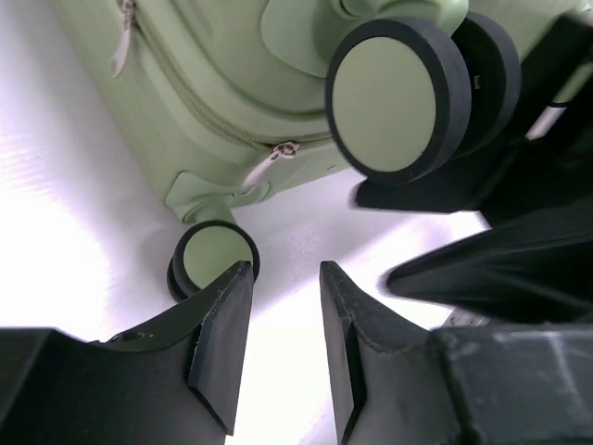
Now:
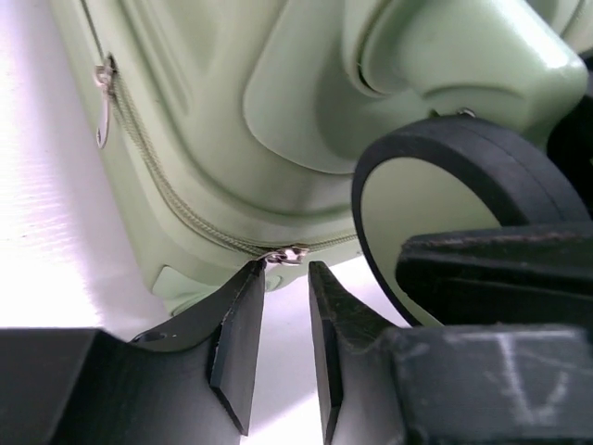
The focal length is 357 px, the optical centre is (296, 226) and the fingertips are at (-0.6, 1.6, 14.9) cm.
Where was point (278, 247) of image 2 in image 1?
[278, 142]
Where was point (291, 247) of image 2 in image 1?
[287, 143]
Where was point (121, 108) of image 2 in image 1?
[145, 34]
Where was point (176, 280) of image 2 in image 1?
[191, 184]
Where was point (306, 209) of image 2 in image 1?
[300, 108]
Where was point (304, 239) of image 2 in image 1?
[298, 137]
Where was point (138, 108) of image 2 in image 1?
[162, 34]
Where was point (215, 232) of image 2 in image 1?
[232, 131]
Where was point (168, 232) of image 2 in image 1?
[189, 137]
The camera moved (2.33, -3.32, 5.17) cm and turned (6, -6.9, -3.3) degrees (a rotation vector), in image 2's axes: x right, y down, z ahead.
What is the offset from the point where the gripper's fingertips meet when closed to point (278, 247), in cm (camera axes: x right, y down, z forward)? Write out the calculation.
In image 1: (278, 142)
Lens distortion: small
With the camera's turn undone = (278, 142) rotated by (-6, 6.9, 3.3) degrees = (325, 181)
Disparity in y = 181 - 247 = -66 px
Pixels from centre = 181 - 226 = -45 px
Depth = (focal length * move down - pixels from centre * move ahead) / disparity = (357 * (-3.32) - (-45) * 5.17) / (-66) = (-1185.24 - (-232.65)) / (-66) = -952.59 / (-66) = 14.4 cm
Right of the camera = (x - centre x) * depth / focal length = (278 - 296) * 14.4 / 357 = -0.7 cm
Down from the camera = (y - centre y) * depth / focal length = (247 - 226) * 14.4 / 357 = 0.8 cm
From the fingertips = (right, down, depth) - fingertips = (-0.7, 0.8, 14.4) - (-0.6, 1.6, 14.9) = (-0.1, -0.8, -0.5) cm
If I closed now, would that point be between the fingertips? yes
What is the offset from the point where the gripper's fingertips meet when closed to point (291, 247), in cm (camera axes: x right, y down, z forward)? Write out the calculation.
In image 1: (287, 143)
Lens distortion: small
With the camera's turn undone = (287, 143) rotated by (-6, 6.9, 3.3) degrees = (334, 182)
Disparity in y = 182 - 247 = -65 px
Pixels from centre = 182 - 226 = -44 px
Depth = (focal length * move down - pixels from centre * move ahead) / disparity = (357 * (-3.32) - (-44) * 5.17) / (-65) = (-1185.24 - (-227.48)) / (-65) = -957.76 / (-65) = 14.7 cm
Right of the camera = (x - centre x) * depth / focal length = (291 - 296) * 14.7 / 357 = -0.2 cm
Down from the camera = (y - centre y) * depth / focal length = (247 - 226) * 14.7 / 357 = 0.9 cm
From the fingertips = (right, down, depth) - fingertips = (-0.2, 0.9, 14.7) - (-0.6, 1.6, 14.9) = (0.4, -0.7, -0.2) cm
If I closed now, would that point be between the fingertips? maybe
